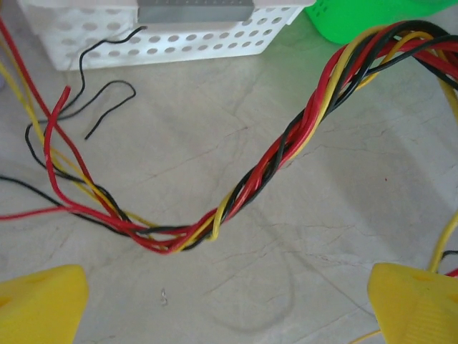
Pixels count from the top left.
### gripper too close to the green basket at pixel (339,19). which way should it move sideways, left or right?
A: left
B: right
A

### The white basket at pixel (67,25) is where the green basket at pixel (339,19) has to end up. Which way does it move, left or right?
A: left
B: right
A

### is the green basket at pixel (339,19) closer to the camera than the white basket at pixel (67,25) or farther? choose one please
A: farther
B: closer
A

